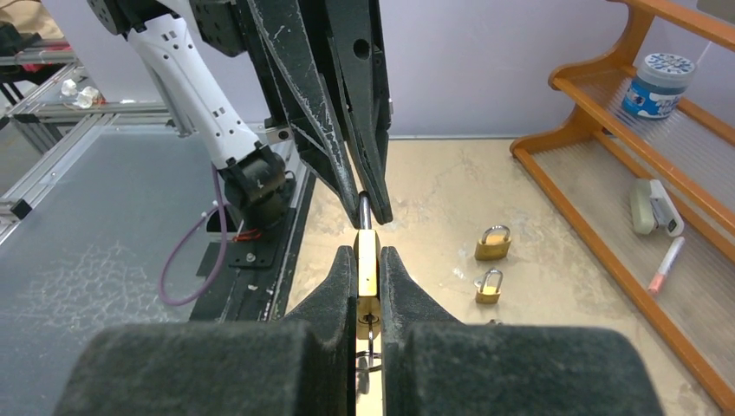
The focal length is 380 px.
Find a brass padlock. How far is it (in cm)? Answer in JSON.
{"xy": [493, 244], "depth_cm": 54.2}
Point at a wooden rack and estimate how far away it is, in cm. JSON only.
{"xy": [608, 147], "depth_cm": 70.8}
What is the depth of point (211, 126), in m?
0.495
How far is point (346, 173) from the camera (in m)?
0.173
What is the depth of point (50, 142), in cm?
111.4
